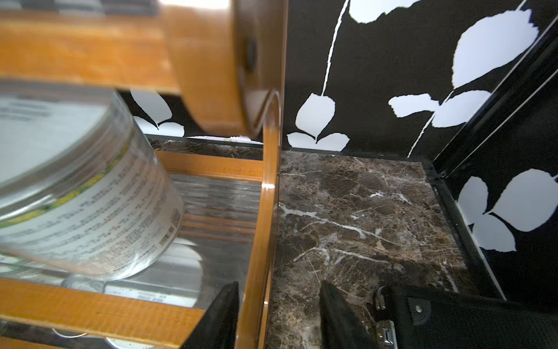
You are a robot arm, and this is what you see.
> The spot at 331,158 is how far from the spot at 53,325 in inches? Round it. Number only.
16
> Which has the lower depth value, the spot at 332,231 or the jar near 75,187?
jar near 75,187
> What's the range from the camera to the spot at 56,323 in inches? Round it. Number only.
5
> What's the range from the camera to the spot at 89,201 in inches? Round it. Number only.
3
